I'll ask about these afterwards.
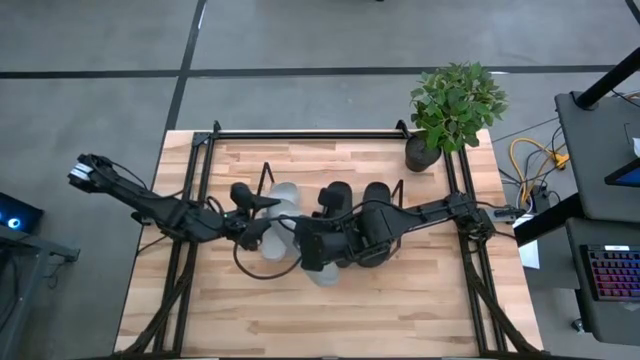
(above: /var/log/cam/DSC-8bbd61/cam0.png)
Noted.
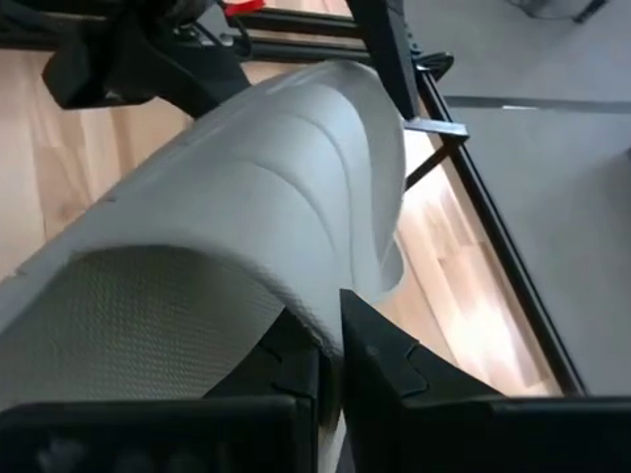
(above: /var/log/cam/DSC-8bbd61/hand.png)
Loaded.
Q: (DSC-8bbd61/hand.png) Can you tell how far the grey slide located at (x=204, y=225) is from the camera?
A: 3.2 inches
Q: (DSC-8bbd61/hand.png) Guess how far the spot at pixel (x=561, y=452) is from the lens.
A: 1.5 inches
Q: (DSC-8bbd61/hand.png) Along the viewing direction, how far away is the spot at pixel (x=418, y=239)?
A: 20.3 inches
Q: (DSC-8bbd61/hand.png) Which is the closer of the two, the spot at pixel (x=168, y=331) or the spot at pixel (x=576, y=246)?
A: The spot at pixel (x=168, y=331)
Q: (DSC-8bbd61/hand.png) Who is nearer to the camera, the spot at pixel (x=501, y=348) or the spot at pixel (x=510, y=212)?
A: The spot at pixel (x=501, y=348)
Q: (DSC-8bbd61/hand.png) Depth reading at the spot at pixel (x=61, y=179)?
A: 14.4 inches
